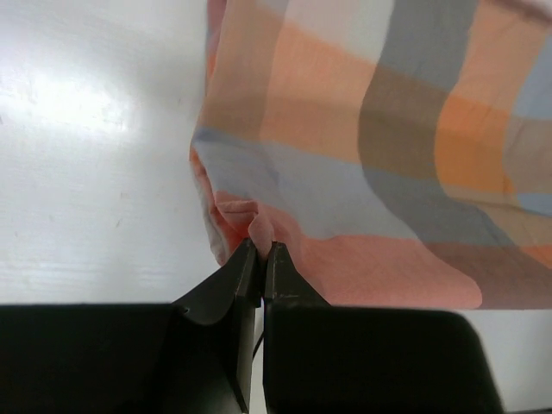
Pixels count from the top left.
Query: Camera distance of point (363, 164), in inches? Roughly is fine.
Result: About 14 inches.
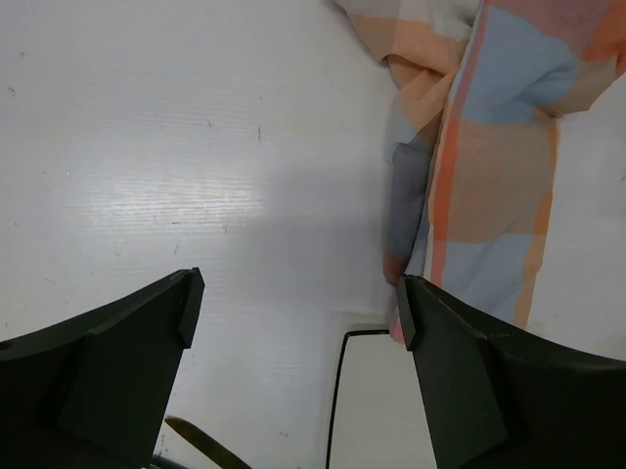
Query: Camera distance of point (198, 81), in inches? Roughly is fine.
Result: About 14 inches.
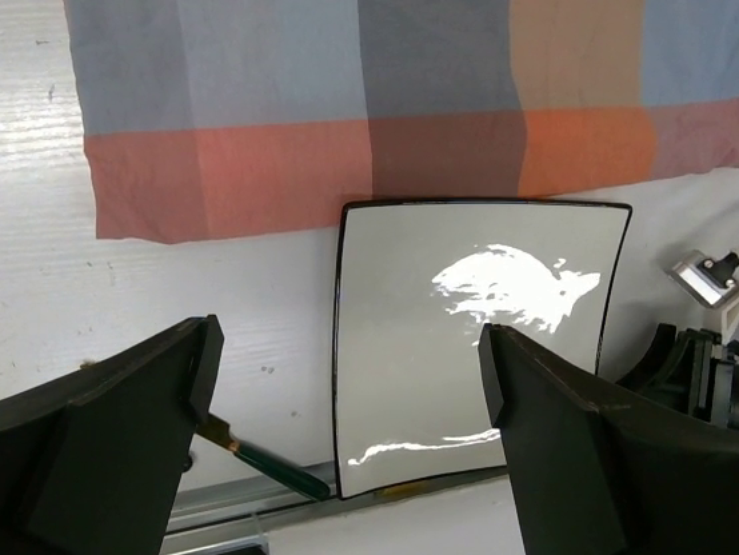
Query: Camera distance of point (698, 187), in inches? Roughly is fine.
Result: About 16 inches.
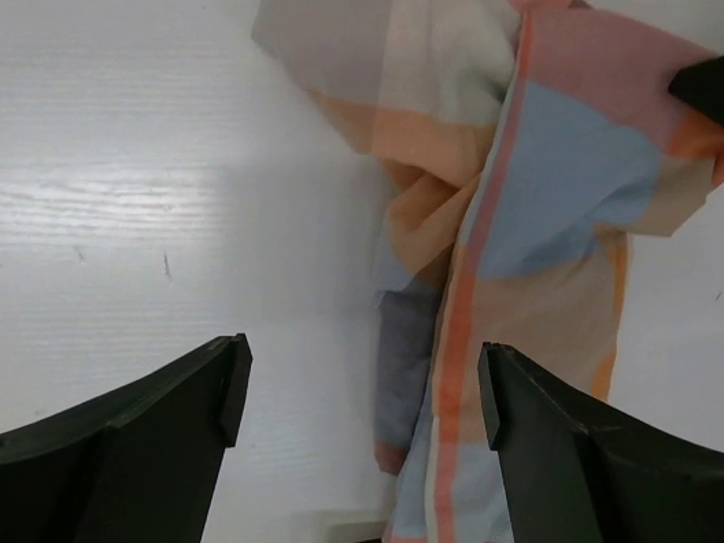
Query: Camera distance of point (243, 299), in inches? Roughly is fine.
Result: About 12 inches.
